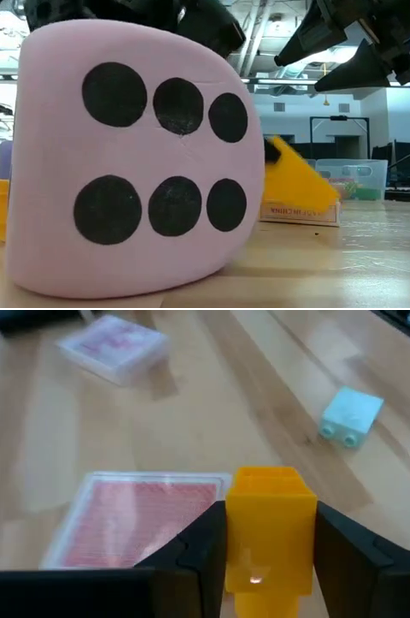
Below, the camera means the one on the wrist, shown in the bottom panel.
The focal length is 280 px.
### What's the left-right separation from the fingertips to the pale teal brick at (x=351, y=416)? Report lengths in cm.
right by 6.3

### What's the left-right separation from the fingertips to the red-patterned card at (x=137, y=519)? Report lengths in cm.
left by 6.9

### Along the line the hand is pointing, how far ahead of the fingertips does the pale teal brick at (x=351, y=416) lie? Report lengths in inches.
3.7

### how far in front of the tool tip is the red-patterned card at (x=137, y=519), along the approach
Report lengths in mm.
34

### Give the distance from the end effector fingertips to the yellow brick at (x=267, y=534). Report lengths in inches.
0.7

